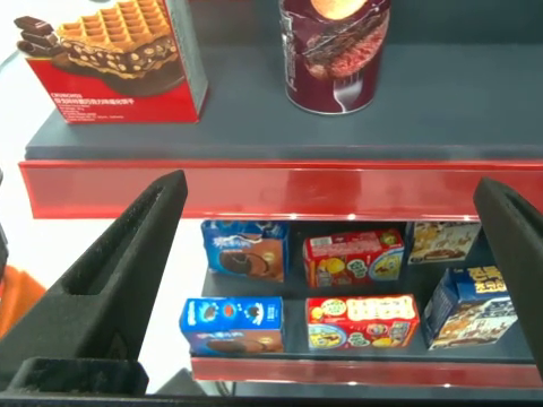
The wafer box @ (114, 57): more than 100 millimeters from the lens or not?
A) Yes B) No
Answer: A
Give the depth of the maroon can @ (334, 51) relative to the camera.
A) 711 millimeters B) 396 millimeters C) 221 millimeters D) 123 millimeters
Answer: C
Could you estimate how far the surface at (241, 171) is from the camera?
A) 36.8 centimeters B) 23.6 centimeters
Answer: B
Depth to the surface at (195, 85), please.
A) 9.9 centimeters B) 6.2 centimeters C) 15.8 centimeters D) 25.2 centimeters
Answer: D
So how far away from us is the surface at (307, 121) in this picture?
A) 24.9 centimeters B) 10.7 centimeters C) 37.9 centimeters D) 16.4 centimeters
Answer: A
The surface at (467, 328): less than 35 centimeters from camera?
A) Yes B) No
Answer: B
